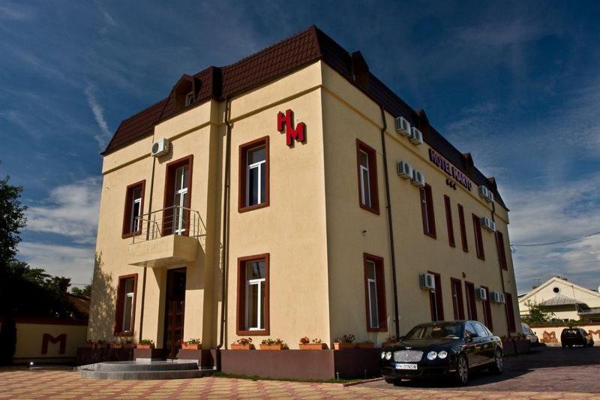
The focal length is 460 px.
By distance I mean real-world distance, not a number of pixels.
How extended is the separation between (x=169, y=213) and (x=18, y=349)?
25.5 feet

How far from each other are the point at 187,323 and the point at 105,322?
4692 millimetres

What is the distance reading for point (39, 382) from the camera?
10281mm

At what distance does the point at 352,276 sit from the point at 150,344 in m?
6.47

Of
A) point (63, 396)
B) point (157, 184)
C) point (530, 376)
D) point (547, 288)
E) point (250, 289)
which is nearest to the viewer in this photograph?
point (63, 396)

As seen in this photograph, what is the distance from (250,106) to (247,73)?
1200mm

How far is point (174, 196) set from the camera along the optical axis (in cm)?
1508

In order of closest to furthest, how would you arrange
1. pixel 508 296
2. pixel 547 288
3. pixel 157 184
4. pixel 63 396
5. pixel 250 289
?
1. pixel 63 396
2. pixel 250 289
3. pixel 157 184
4. pixel 508 296
5. pixel 547 288

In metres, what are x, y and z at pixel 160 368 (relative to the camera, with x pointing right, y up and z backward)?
(-3.37, -4.07, -11.05)

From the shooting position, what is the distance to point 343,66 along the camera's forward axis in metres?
13.5

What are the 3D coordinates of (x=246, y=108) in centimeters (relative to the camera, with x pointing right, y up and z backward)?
(-158, 270, -1352)

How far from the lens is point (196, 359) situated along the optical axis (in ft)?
39.2

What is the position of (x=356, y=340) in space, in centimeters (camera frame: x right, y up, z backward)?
(137, -338, -1106)

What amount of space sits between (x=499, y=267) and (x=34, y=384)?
70.1ft

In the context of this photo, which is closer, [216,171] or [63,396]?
[63,396]

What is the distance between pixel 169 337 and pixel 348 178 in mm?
7120

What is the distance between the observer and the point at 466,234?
796 inches

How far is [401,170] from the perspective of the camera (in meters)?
15.0

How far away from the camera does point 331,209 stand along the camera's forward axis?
37.0ft

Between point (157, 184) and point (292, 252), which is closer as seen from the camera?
point (292, 252)

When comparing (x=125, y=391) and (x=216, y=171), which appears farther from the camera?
(x=216, y=171)

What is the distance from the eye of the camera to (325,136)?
11.8 m

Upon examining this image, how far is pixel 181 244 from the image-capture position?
12742mm
